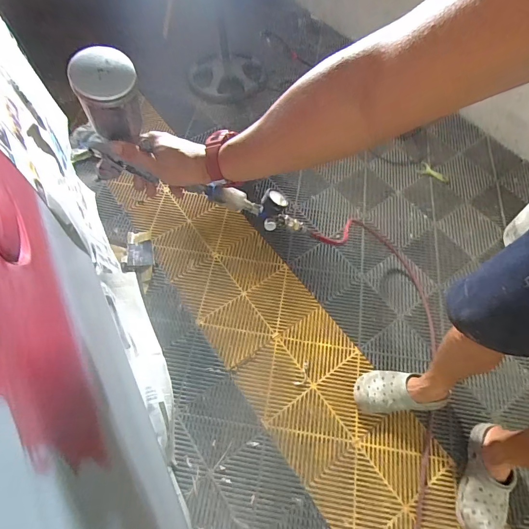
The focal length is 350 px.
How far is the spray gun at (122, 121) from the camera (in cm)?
57.4
